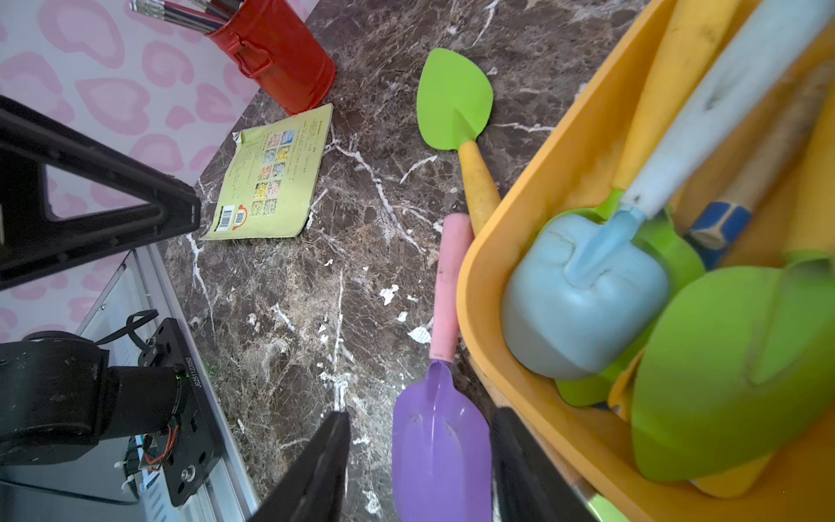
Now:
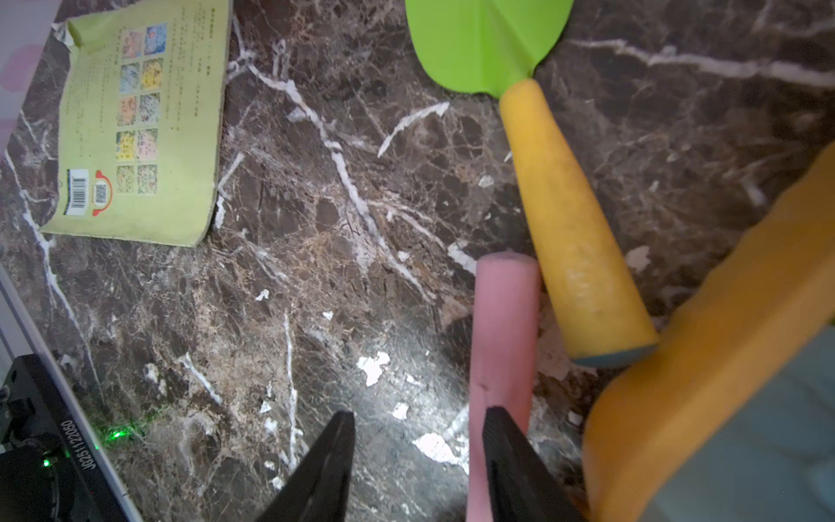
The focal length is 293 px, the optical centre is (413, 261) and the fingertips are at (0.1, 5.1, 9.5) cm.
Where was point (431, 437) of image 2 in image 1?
[419, 329]
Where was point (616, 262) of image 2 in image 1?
[495, 202]
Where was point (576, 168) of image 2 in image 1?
[485, 172]
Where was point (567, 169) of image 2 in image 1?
[480, 171]
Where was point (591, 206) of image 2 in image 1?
[488, 184]
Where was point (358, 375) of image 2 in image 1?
[380, 299]
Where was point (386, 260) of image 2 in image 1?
[400, 234]
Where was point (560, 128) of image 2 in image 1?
[484, 159]
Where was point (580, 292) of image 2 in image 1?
[479, 215]
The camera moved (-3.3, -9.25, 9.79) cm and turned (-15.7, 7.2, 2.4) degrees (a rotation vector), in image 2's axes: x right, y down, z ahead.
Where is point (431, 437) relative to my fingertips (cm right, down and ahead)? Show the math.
Same point in image 1: (419, 329)
Lens distortion: small
Corrected for the turn = (419, 329) rotated by (15.7, -7.2, -2.4) degrees = (383, 248)
Shift in y = 248 - 437 = -189 px
Pixels from centre = 248 - 261 = -13 px
Depth = (focal length * move down - pixels from centre * move ahead) / shift = (293 * (-9.25) - (-13) * 9.79) / (-189) = (-2710.25 - (-127.27)) / (-189) = -2582.98 / (-189) = 13.7 cm
Right of the camera ≈ 0.8 cm
Down from the camera ≈ 7.7 cm
From the fingertips = (right, down, depth) - fingertips = (0.8, 7.7, 13.7) - (0.1, 5.1, 9.5) = (0.7, 2.6, 4.2) cm
Between the fingers? no
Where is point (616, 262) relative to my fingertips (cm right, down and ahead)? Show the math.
Same point in image 1: (495, 202)
Lens distortion: small
Corrected for the turn = (495, 202) rotated by (15.7, -7.2, -2.4) degrees = (458, 111)
Shift in x = 458 - 616 = -158 px
Pixels from centre = 458 - 413 = 45 px
Depth = (focal length * move right - pixels from centre * move ahead) / shift = (293 * (-3.3) - 45 * 9.79) / (-158) = (-966.9 - 440.55) / (-158) = -1407.45 / (-158) = 8.9 cm
Right of the camera = (x - centre x) * depth / focal length = (616 - 413) * 8.9 / 293 = 6.2 cm
Down from the camera = (y - centre y) * depth / focal length = (262 - 261) * 8.9 / 293 = 0.0 cm
From the fingertips = (right, down, depth) - fingertips = (6.2, 0.0, 8.9) - (0.1, 5.1, 9.5) = (6.1, -5.1, -0.6) cm
Between the fingers? no
